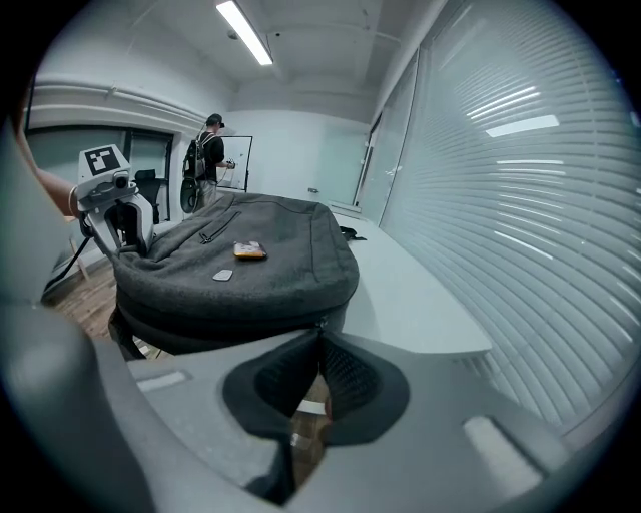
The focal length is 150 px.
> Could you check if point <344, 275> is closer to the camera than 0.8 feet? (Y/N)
Y
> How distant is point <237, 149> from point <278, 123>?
3.6 feet
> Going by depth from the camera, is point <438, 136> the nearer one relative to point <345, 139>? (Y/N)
Y
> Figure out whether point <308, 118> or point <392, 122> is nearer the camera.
Point <392, 122>
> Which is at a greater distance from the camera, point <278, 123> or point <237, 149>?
Point <278, 123>
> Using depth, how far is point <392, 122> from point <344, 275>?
5.5 feet
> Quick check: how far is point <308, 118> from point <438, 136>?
9.8 feet
